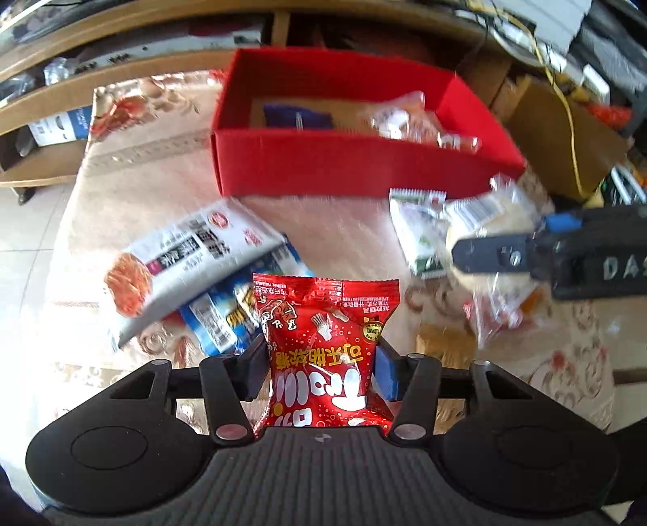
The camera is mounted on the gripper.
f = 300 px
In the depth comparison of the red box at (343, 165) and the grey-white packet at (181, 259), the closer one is the grey-white packet.
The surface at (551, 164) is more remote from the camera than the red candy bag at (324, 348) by 358 millimetres.
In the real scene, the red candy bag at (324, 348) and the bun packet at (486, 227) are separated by 98 millimetres, point to point.
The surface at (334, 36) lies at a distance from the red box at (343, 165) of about 331 millimetres.
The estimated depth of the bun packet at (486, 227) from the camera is 133 millimetres.
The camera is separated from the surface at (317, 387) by 126 millimetres.
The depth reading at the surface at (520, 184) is 324 millimetres.
